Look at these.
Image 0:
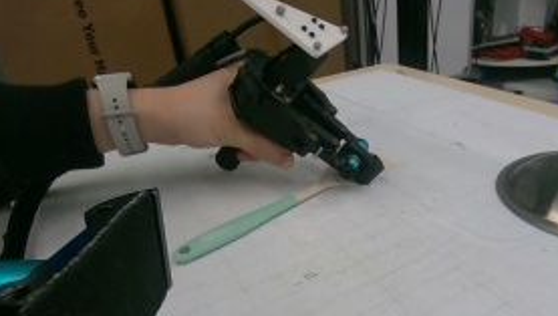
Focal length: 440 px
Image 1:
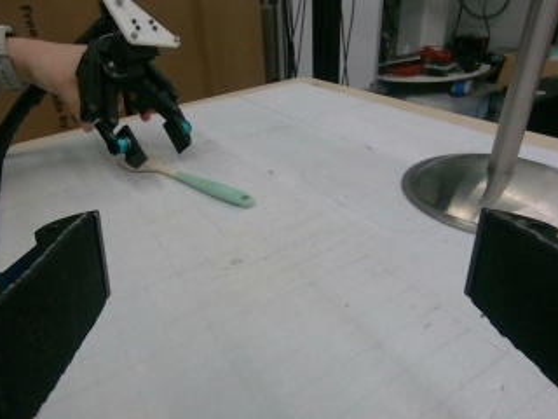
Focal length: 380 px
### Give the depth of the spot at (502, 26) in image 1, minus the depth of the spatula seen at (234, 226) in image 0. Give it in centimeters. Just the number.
268.1

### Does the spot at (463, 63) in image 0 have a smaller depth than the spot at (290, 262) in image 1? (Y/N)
N

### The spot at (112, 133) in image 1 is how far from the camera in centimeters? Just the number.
36.8

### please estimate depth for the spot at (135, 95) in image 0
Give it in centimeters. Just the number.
38.8

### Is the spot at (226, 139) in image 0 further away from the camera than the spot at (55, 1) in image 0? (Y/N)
N

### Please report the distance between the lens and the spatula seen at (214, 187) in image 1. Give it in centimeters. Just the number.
35.8

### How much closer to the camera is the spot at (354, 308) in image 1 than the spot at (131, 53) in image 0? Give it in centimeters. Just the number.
153.7

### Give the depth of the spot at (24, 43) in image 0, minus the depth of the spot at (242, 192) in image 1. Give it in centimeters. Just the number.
139.7

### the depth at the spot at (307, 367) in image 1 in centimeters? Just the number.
19.2

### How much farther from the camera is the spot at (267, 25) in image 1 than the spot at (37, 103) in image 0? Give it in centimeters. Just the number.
126.8

